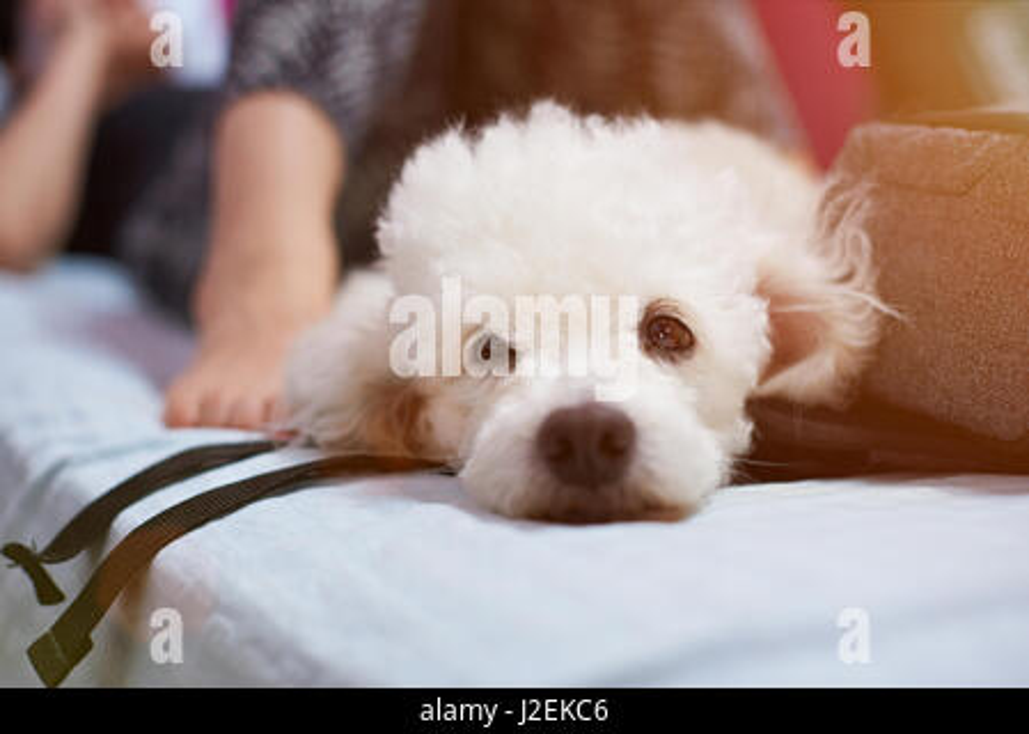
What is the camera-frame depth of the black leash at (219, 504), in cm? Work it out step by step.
Opposite edges: (44, 686), (430, 461)
Actual size across the line of sight ≈ 12.0 cm
Size in pixels = sqrt((430 - 44)^2 + (686 - 461)^2) = 447 px
Focal length ≈ 2680 px
Depth = focal length * actual size / size in pixels = 2680 * 12.0 / 447 = 71.9 cm
